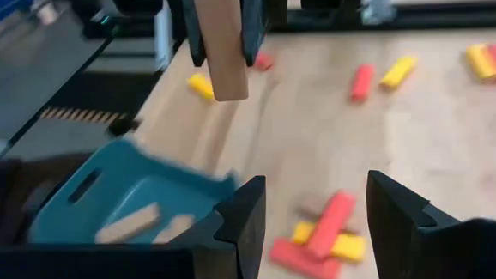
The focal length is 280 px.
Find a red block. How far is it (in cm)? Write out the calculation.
Location: (289, 256)
Edges: (273, 247), (337, 275)
Size in the image = √((337 - 273)² + (275 - 247)²) = 70 px
Real size ≈ 7.2 cm
Distance from the camera = focal length × real size / size in the image = 280 × 7.2 / 70 = 28.8 cm
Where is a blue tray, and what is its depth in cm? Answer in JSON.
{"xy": [122, 180], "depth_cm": 36.9}
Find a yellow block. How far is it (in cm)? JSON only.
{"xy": [348, 247], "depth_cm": 29.1}
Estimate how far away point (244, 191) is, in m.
0.10
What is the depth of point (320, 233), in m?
0.29
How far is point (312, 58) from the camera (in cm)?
51.5
